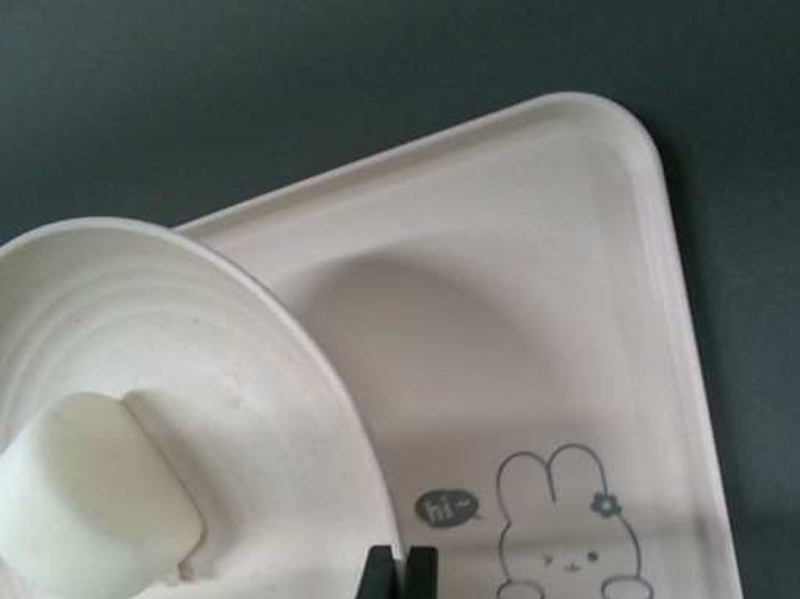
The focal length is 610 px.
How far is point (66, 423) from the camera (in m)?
0.166
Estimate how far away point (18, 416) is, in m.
0.202
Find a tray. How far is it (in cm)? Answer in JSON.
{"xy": [553, 283], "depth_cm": 21.3}
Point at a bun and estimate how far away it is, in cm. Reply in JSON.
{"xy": [80, 501], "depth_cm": 15.8}
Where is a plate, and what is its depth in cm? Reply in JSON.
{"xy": [238, 360], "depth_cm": 18.0}
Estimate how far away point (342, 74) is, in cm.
23.7
